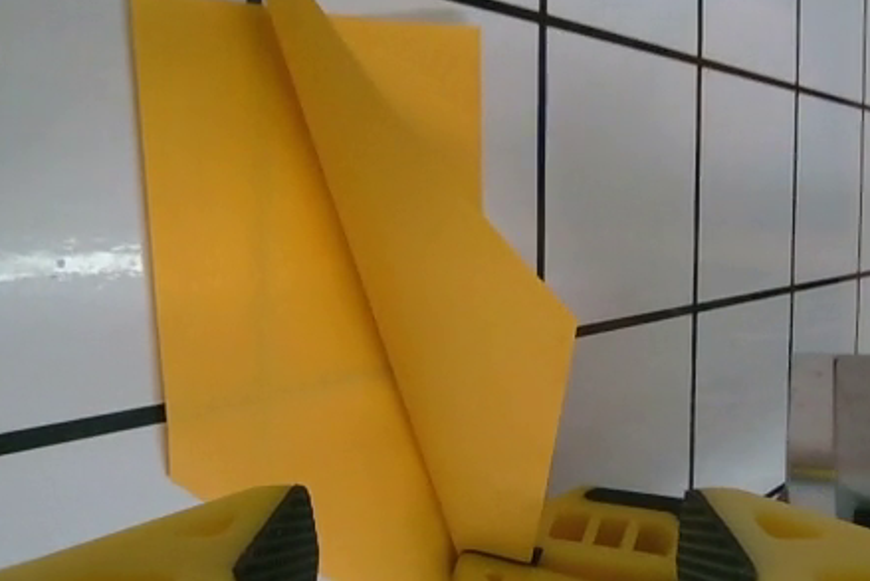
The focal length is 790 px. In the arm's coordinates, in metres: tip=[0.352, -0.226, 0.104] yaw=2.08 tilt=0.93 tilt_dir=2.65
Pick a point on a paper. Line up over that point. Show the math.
Paper: pixel (363, 349)
Spot straight below the gripper: (142, 402)
Gap right in the image ≈ 0.055 m
Gap up in the image ≈ 0.005 m
Image right, in the arm's axes = (cos(yaw), sin(yaw)) = (cos(2.08), sin(2.08)) = (-0.487, 0.873)
Image up, in the arm's axes = (-sin(yaw), cos(yaw)) = (-0.873, -0.487)
Move = gap right × image right + gap up × image up = 0.055 × (-0.487, 0.873) + 0.005 × (-0.873, -0.487) = (-0.031, 0.046) m
Goal = tip + move = (0.352, -0.226) + (-0.031, 0.046) = (0.321, -0.180) m
Distance to move = √((-0.031)² + 0.046²) = 0.055 m
Already lined up (within 0.02 m)? 0.055 ≥ 0.02, so no
